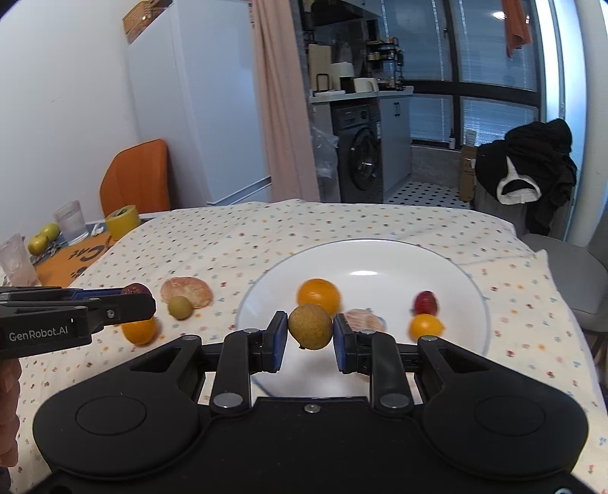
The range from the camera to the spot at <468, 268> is 28 centimeters.
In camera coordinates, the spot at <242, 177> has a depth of 113 centimeters.
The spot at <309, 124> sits 123 centimeters from the camera.
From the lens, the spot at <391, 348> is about 8 centimeters away.
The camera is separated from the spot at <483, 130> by 206 centimeters.
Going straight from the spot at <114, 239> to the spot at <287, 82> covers 98 centimeters.
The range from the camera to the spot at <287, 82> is 110 centimeters.
